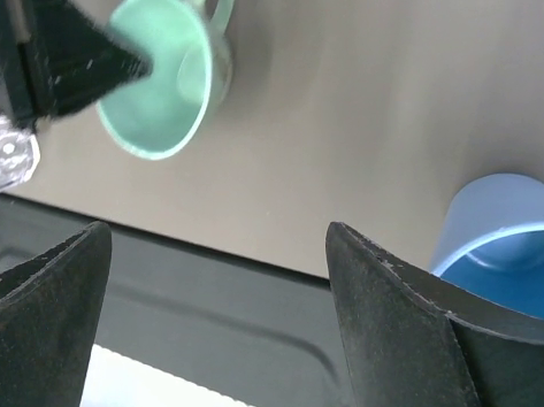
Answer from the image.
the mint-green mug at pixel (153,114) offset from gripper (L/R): 1.8 in to the left
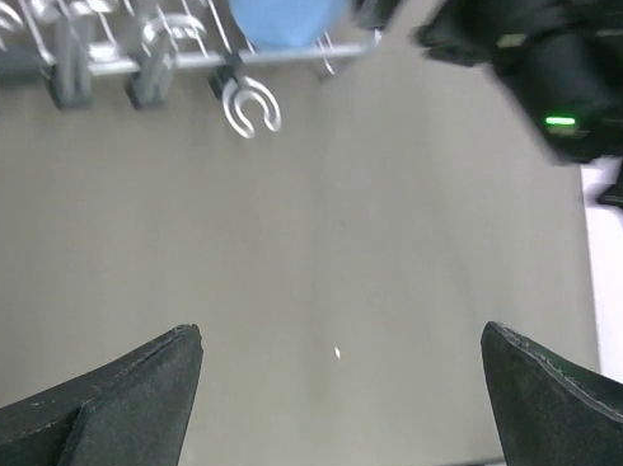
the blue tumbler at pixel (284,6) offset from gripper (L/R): 1.8 in to the left
